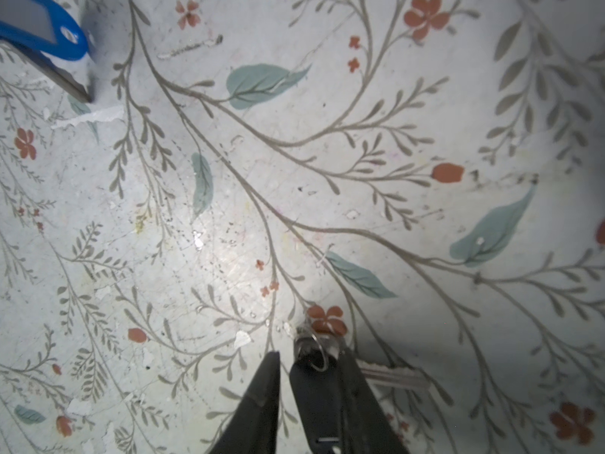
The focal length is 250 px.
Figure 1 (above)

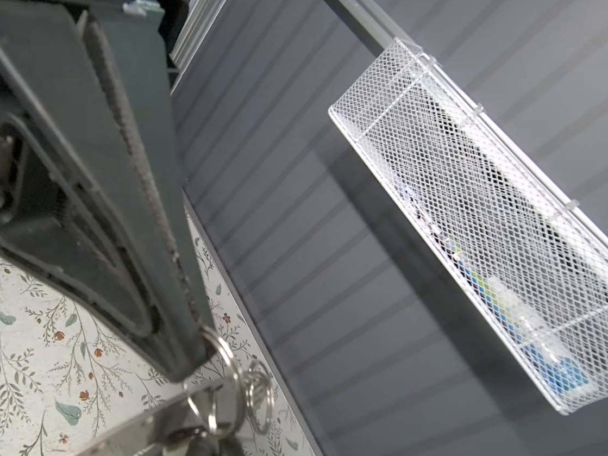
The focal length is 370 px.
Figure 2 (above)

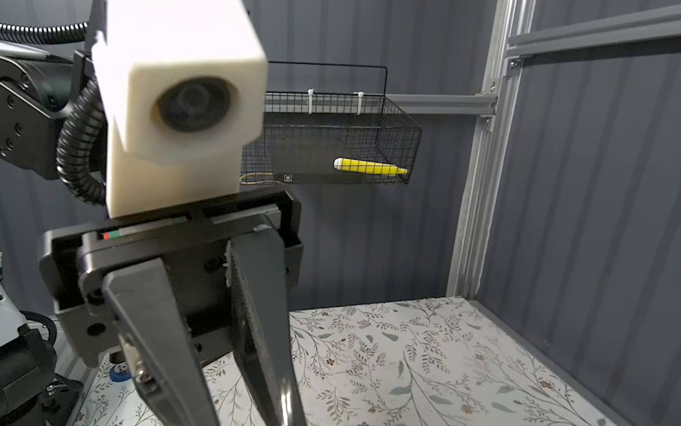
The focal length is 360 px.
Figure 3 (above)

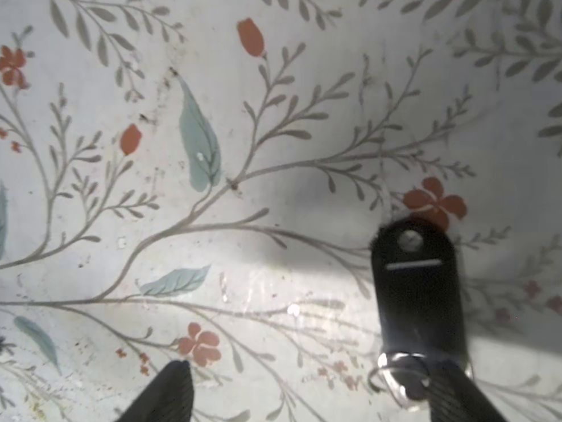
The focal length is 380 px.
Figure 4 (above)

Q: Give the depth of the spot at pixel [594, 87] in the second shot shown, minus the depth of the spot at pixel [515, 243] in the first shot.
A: 16.1 inches.
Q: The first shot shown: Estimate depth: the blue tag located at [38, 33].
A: About 3.6 inches.
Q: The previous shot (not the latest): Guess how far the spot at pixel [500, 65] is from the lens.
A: About 29.3 inches.
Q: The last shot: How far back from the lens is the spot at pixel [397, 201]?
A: About 4.0 inches.
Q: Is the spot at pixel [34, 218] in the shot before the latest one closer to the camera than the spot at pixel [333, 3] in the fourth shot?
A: No.
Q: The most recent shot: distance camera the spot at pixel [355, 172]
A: About 4.0 inches.
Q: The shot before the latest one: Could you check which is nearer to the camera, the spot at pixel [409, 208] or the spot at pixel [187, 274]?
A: The spot at pixel [187, 274].
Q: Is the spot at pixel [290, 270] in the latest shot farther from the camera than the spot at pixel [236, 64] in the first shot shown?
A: Yes.
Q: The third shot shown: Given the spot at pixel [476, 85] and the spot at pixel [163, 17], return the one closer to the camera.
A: The spot at pixel [163, 17].
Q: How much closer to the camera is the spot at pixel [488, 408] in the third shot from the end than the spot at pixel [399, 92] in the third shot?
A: 6.9 inches.
